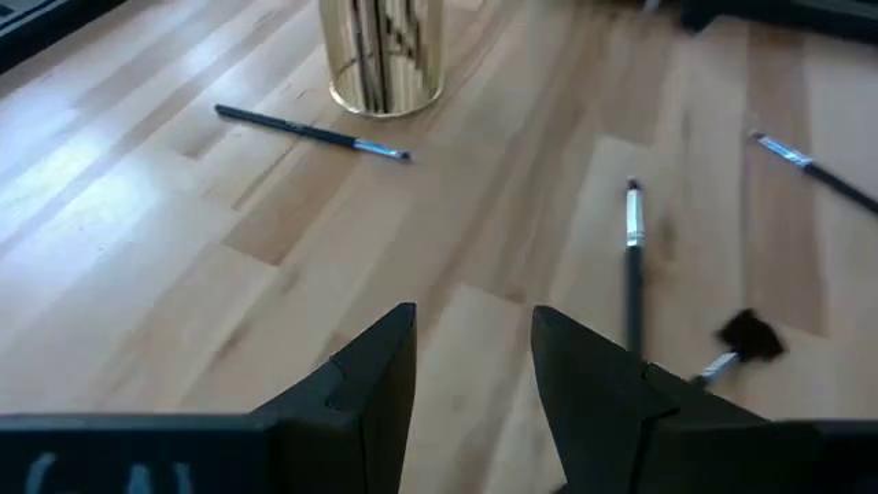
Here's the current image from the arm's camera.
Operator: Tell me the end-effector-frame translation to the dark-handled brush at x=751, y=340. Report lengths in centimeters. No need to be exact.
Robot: Move 14 cm to the right, 6 cm down and 9 cm forward.
